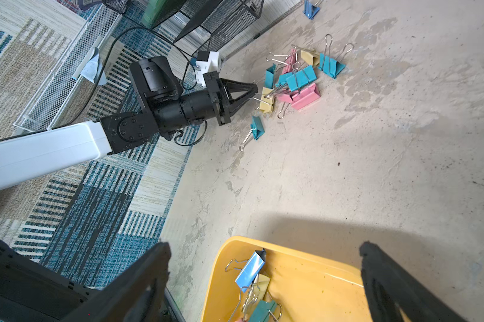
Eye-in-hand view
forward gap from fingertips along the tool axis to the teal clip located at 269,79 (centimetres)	39.9
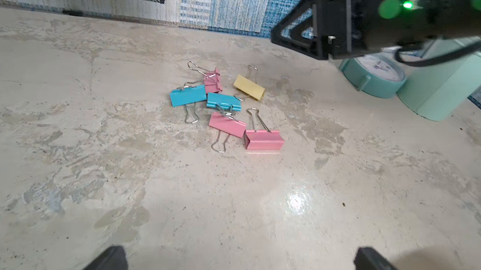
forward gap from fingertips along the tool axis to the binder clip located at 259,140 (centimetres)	21.1
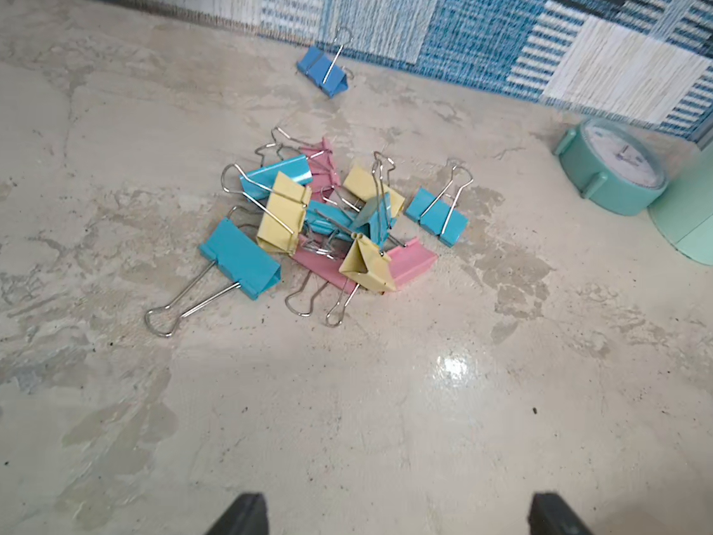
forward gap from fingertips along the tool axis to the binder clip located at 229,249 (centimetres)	19.8
